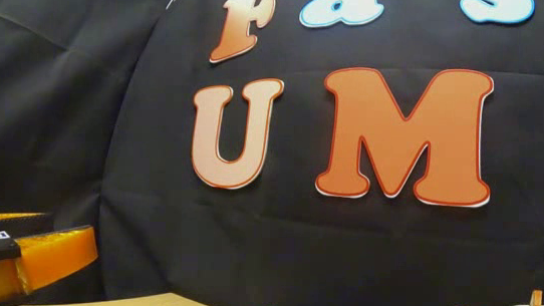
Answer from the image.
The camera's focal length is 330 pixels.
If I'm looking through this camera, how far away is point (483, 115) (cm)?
50.2 cm

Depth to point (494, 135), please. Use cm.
48.4 cm

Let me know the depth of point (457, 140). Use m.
0.516 m

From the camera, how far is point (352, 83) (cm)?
67.1 cm

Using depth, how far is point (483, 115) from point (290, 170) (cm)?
41.9 cm

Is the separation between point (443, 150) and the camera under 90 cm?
Yes

